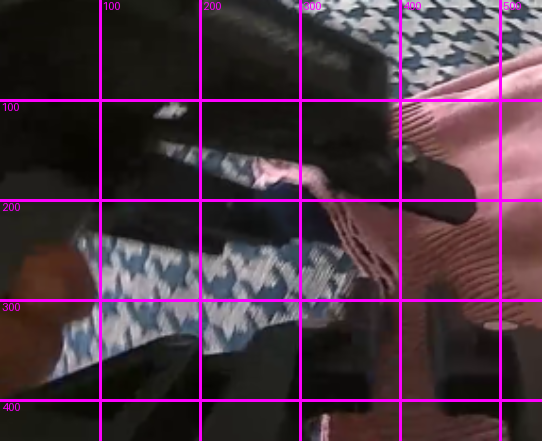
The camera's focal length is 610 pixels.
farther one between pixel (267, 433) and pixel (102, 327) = pixel (102, 327)
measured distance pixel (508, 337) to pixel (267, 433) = 4 cm
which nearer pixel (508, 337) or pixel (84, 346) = pixel (508, 337)
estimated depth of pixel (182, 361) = 9 cm
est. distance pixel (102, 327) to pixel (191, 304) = 5 cm
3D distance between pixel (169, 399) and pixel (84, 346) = 24 cm
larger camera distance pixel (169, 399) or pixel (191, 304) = pixel (191, 304)
